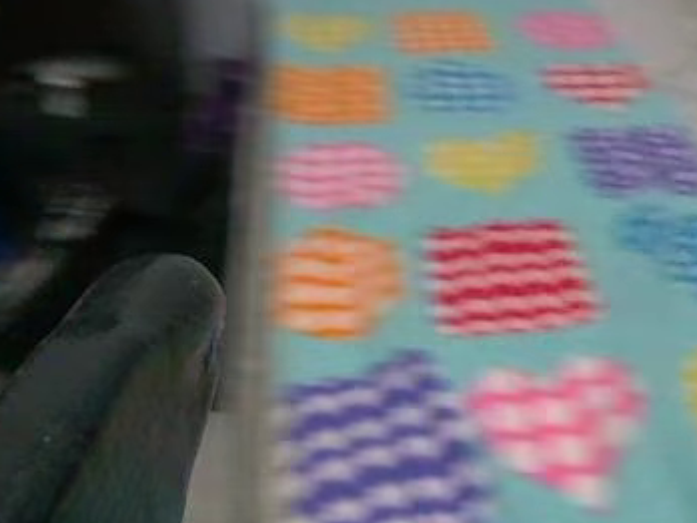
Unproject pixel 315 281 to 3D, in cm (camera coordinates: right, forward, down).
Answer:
(-2.6, 68.0, 1.6)

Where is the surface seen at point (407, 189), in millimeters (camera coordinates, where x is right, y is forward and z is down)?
(59, 794, -71)

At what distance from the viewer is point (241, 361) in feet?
2.254

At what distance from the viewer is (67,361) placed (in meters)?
0.074

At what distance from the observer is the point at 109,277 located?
9.6 cm

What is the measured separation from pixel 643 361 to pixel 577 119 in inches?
15.14

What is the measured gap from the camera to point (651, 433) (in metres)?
0.547

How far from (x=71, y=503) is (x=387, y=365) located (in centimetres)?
54.1

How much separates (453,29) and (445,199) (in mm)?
406

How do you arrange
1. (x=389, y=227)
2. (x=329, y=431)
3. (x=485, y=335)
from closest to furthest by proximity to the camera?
(x=329, y=431)
(x=485, y=335)
(x=389, y=227)

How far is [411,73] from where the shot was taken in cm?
98.3

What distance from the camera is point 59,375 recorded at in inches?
2.85

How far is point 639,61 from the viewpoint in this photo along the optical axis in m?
1.033

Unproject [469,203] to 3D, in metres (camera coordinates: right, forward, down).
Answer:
(0.117, 0.775, -0.056)

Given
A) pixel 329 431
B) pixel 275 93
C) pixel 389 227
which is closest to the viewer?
pixel 329 431

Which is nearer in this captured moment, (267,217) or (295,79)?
(267,217)

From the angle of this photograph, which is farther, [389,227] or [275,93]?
[275,93]

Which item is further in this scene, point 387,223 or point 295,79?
point 295,79

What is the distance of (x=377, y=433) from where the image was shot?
550 mm

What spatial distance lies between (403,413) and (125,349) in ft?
1.632

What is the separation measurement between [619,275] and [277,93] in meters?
0.454

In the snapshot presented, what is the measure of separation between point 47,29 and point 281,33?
0.280 m

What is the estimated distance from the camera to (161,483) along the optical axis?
83mm
